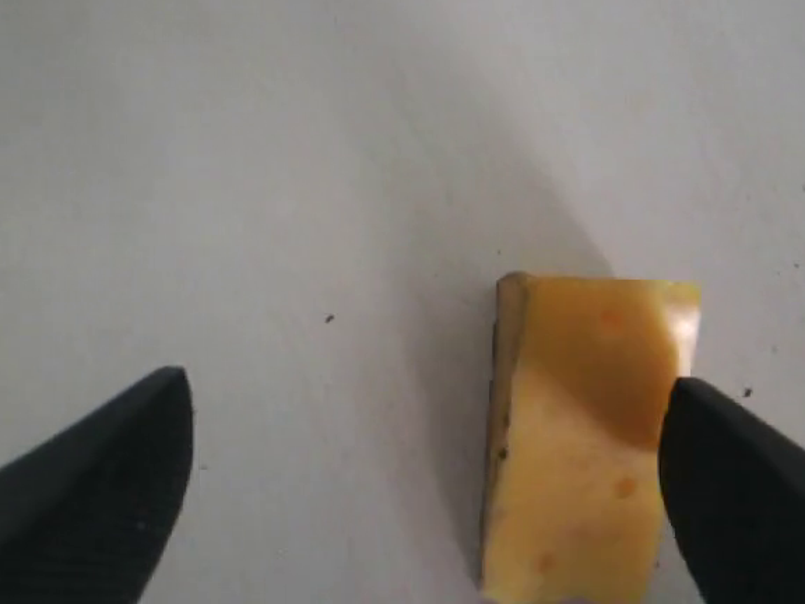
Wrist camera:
### Tell me the sideways distance I'd have to cover to line up with the yellow sponge located at (593,436).
From here, 2.8 centimeters to the right.

### Depth reading at the yellow sponge located at (593,436)?
I'd say 12.6 centimeters.

### Give the up/down error between the gripper's forward axis and the yellow sponge located at (593,436), measured in the wrist camera view.
Moving 0.5 centimeters down aligns it.

